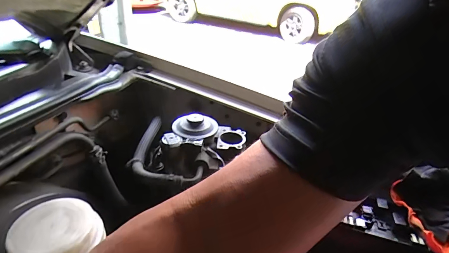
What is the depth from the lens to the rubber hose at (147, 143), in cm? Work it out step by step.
Opposite edges: (150, 122), (200, 179)
Real size parallel to the image plane ≈ 10.8 cm
Size in pixels = sqrt((200 - 150)^2 + (179 - 122)^2) = 76 px
Focal length ≈ 280 px
Distance = focal length * real size / size in pixels = 280 * 10.8 / 76 = 39.8 cm
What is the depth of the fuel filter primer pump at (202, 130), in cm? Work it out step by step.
Opposite edges: (161, 136), (246, 140)
Real size parallel to the image plane ≈ 12.0 cm
Size in pixels = sqrt((246 - 161)^2 + (140 - 136)^2) = 85 px
Distance = focal length * real size / size in pixels = 280 * 12.0 / 85 = 39.5 cm
